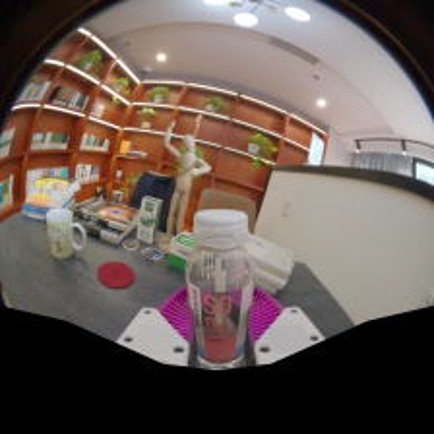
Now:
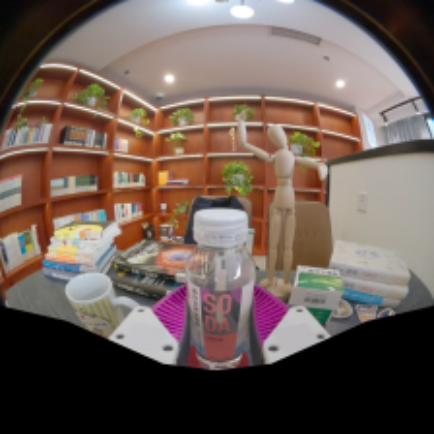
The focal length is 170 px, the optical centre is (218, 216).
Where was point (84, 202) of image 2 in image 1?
[53, 158]
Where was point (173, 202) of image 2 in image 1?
[128, 171]
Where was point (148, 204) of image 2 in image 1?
[105, 169]
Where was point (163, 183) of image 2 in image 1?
[124, 152]
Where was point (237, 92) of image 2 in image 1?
[217, 84]
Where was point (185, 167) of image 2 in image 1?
[146, 141]
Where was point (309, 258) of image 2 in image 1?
hidden
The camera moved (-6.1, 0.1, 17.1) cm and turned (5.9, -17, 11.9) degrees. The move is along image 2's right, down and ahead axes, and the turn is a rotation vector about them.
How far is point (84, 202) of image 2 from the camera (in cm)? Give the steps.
Same point in image 1: (53, 158)
Lens distortion: too large to triangulate
Estimated depth ≈ 131.9 cm
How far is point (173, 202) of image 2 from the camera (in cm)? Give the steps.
Same point in image 1: (128, 171)
Lens distortion: too large to triangulate
Estimated depth ≈ 234.5 cm
